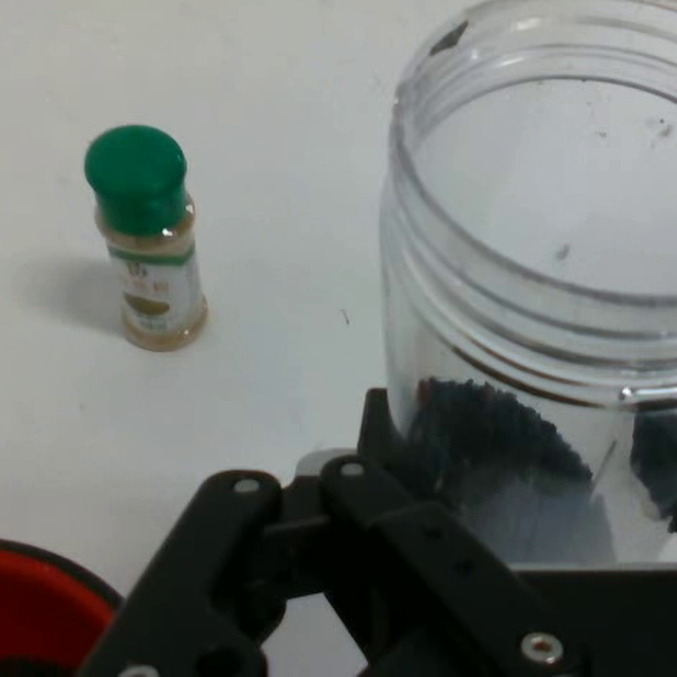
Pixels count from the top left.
- object width the green cap: 33 mm
